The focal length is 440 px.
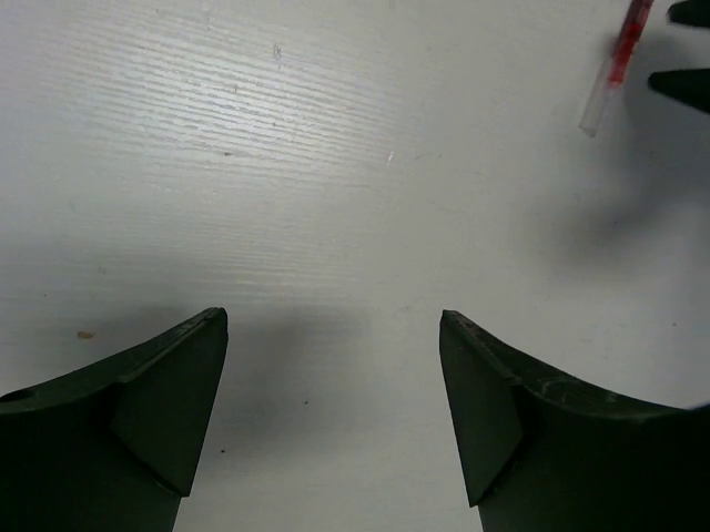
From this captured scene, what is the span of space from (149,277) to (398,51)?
16.3 cm

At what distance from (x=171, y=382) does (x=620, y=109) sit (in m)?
0.31

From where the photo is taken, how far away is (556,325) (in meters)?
0.29

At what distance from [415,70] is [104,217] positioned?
16.4 centimetres

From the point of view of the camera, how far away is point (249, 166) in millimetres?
201

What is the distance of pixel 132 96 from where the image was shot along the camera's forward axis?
0.18 metres

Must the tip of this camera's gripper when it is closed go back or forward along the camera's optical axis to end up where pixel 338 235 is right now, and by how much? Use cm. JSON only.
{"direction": "forward", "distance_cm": 7.3}

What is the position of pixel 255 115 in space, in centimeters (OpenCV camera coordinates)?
(-4.2, -7.1, 19.9)

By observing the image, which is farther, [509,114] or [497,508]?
[509,114]

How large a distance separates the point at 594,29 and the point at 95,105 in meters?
0.27

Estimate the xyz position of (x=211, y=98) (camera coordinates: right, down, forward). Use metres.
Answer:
(-0.060, -0.076, 0.191)

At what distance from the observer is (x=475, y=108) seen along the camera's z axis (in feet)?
0.78

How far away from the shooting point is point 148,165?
187 mm

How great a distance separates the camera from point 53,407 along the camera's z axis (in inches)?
2.58

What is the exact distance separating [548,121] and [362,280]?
14.8cm

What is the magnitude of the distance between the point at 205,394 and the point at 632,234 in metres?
0.30

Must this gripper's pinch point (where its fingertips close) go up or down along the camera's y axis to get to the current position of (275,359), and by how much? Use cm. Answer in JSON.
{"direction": "down", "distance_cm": 2.9}

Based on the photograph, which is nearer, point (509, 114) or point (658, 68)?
point (509, 114)

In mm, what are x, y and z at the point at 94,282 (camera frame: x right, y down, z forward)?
(-109, 5, 187)

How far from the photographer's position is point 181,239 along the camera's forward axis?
197mm

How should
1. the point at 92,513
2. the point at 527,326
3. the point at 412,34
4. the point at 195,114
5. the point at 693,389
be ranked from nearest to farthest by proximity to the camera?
the point at 92,513 < the point at 195,114 < the point at 412,34 < the point at 527,326 < the point at 693,389

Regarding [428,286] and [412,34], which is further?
[428,286]

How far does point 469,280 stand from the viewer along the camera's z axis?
10.09 inches

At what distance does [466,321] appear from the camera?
0.424 ft

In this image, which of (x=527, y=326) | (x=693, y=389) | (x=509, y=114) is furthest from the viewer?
(x=693, y=389)

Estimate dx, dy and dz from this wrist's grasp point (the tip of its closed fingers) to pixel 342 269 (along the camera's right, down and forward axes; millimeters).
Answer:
(3, -17, 77)

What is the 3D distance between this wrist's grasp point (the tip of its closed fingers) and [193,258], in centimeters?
8.5
